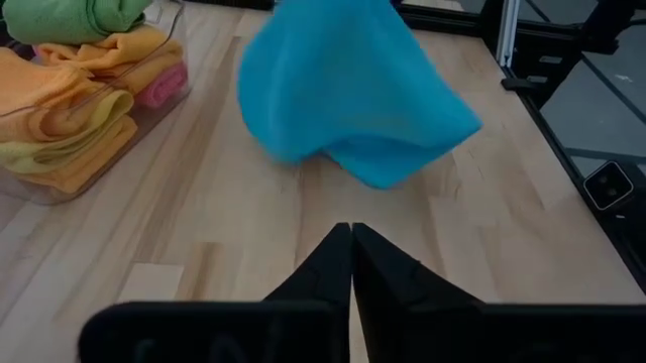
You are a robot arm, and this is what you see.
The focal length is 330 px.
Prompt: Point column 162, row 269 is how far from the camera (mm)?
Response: 267 mm

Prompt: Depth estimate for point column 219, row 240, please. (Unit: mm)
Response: 291 mm

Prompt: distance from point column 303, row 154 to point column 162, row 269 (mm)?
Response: 160 mm

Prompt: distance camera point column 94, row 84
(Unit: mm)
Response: 304 mm

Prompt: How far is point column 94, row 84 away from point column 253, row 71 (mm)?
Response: 151 mm

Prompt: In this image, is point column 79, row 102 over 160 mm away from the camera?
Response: Yes

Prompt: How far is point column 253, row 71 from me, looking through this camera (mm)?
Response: 303 mm

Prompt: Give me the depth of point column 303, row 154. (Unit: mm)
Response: 323 mm

